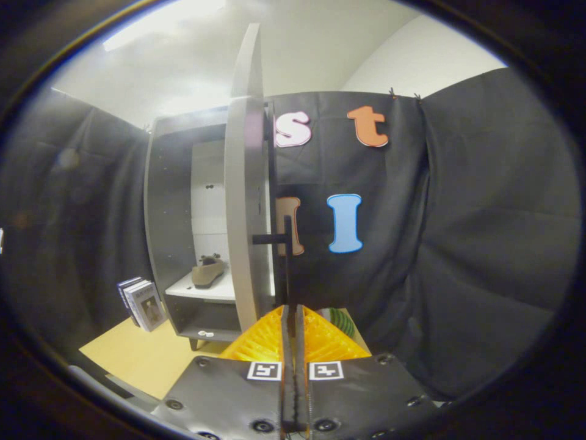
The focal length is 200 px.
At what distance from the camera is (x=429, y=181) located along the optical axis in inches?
29.82

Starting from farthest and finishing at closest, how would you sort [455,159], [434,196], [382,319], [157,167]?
[382,319], [434,196], [455,159], [157,167]

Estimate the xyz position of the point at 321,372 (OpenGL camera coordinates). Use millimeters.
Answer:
(12, -71, -58)

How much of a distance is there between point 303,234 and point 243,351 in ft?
2.851

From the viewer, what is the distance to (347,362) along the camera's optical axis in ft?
0.205

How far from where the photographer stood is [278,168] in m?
0.949

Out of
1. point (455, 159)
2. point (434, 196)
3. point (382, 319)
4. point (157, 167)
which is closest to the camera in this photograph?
point (157, 167)

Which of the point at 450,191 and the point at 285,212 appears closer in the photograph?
the point at 450,191

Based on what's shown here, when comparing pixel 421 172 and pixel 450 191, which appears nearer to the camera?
pixel 450 191

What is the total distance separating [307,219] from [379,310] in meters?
0.692

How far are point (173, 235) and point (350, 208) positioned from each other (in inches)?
29.05

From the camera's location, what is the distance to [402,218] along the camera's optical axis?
0.808 metres

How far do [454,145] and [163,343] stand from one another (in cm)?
154.5

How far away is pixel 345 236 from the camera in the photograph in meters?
0.901

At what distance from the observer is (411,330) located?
2.497ft

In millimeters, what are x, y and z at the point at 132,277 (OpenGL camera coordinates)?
(-938, -371, -838)

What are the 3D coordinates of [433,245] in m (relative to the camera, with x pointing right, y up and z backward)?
(0.628, -0.126, -0.732)

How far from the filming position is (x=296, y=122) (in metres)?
0.922

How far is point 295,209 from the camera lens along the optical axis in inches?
36.89

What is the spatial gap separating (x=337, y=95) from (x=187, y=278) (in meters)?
1.206

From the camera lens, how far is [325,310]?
29.03 inches

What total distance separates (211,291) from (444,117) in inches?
48.40

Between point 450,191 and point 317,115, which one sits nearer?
point 450,191
